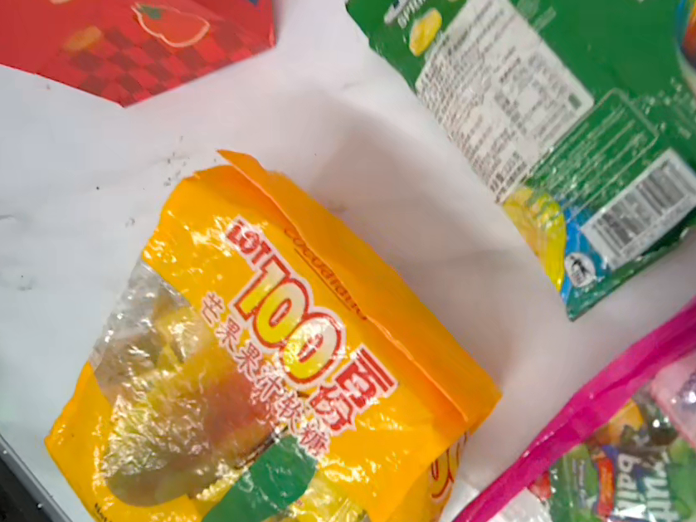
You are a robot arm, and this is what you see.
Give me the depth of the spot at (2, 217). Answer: roughly 40.2 cm
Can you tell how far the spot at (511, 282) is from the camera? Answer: roughly 21.4 cm
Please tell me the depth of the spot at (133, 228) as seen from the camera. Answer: roughly 33.2 cm
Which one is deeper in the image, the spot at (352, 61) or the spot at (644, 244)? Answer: the spot at (352, 61)
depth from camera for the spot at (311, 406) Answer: roughly 18.5 cm
